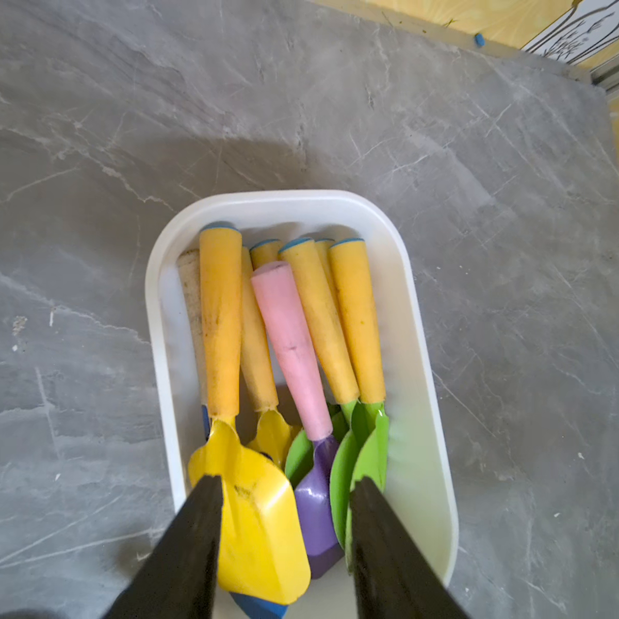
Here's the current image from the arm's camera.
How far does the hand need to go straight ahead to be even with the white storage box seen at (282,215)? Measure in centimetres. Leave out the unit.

15

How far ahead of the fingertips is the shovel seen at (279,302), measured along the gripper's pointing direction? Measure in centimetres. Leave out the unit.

12

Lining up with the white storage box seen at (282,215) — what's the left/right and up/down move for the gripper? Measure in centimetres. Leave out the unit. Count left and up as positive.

(0, 4)

